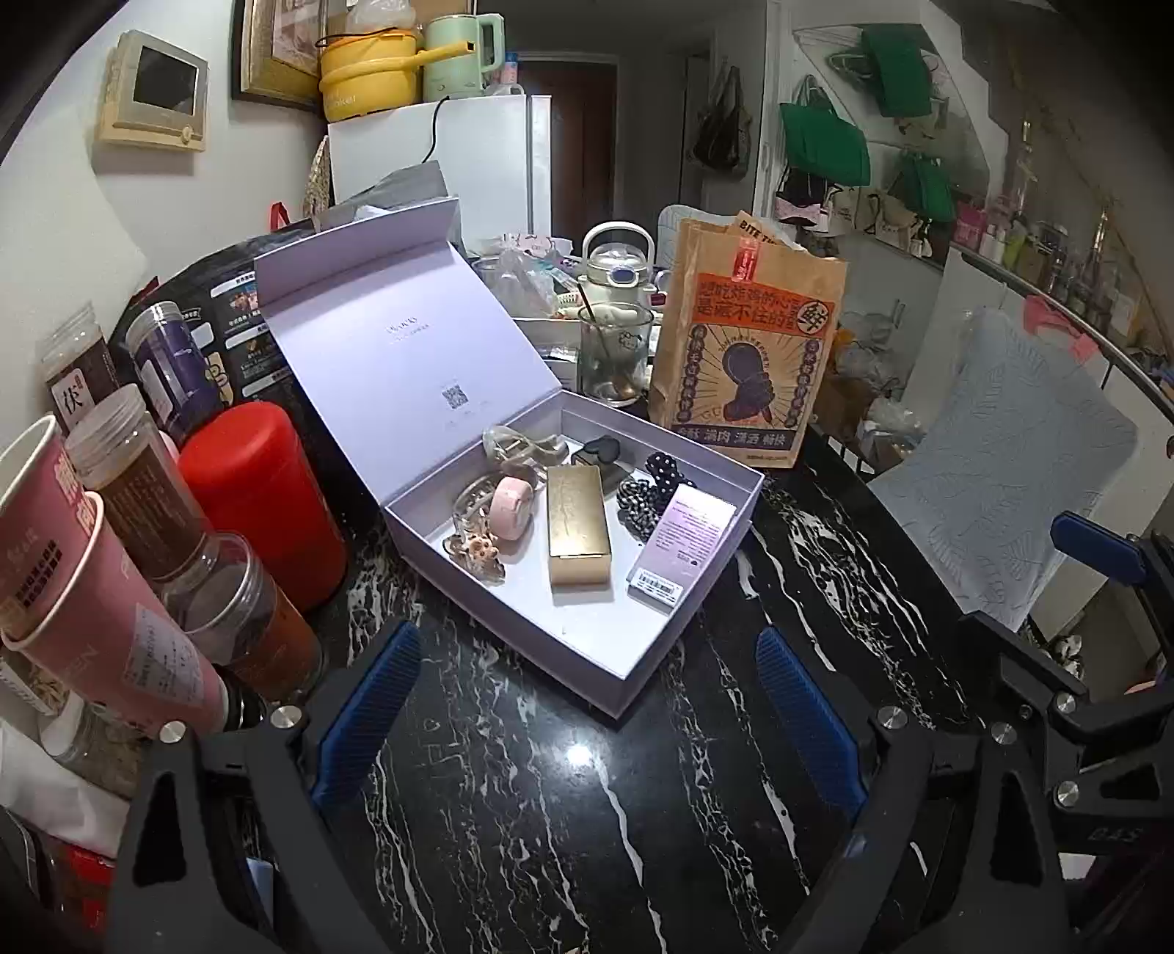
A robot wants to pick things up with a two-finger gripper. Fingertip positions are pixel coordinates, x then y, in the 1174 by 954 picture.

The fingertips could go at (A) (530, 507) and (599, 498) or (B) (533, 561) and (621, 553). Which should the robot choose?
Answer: B

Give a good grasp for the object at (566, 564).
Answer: [[536, 535], [615, 531]]

